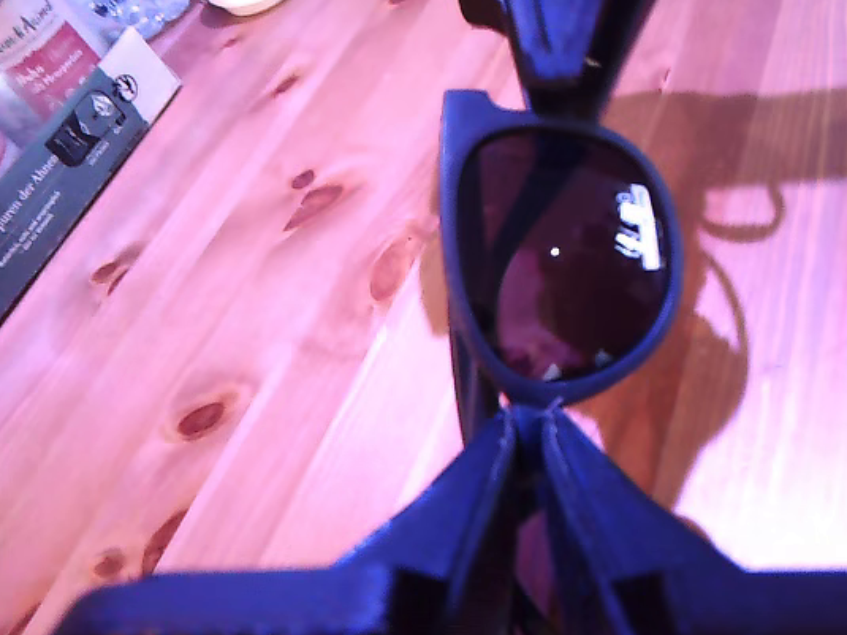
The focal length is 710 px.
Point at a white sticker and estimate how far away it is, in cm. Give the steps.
Position in the image: (640, 225)
Opposite edges: (629, 187), (638, 258)
Size in pixels = sqrt((638 - 629)^2 + (258 - 187)^2) = 72 px
True size ≈ 1.5 cm
Distance from the camera = focal length * true size / size in pixels = 710 * 1.5 / 72 = 14.8 cm
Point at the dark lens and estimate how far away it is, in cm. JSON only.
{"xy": [558, 250], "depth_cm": 13.8}
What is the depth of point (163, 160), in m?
0.480
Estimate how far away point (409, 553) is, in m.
0.083
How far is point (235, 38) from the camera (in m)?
0.556
